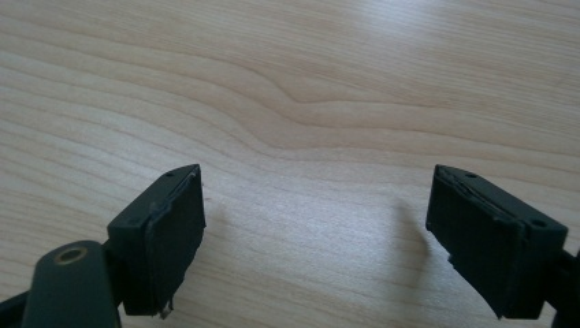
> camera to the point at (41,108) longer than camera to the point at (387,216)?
Yes.
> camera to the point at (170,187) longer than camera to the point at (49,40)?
No.
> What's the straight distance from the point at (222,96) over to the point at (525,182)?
13.0 centimeters.
